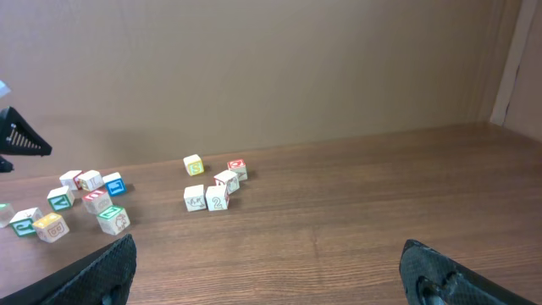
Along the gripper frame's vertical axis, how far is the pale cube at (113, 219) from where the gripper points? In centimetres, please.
Down 19.0 centimetres.
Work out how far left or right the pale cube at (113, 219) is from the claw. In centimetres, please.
Left 23.2 centimetres.
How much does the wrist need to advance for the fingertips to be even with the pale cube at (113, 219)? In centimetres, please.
Approx. 25.5 centimetres.
